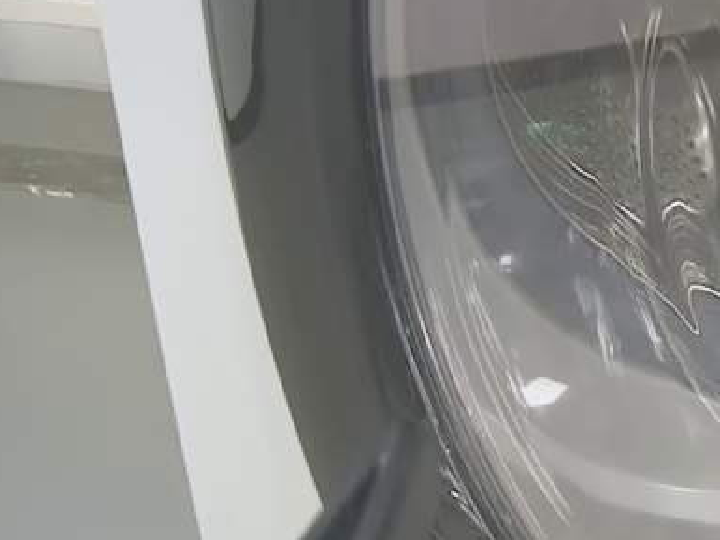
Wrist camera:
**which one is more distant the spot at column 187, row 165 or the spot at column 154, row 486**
the spot at column 154, row 486

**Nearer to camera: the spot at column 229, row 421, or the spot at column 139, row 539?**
the spot at column 229, row 421

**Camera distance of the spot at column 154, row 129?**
approximately 45.3 cm

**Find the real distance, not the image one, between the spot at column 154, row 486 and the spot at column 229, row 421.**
approximately 37.3 cm

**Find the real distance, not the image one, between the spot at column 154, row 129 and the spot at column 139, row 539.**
approximately 46.1 cm

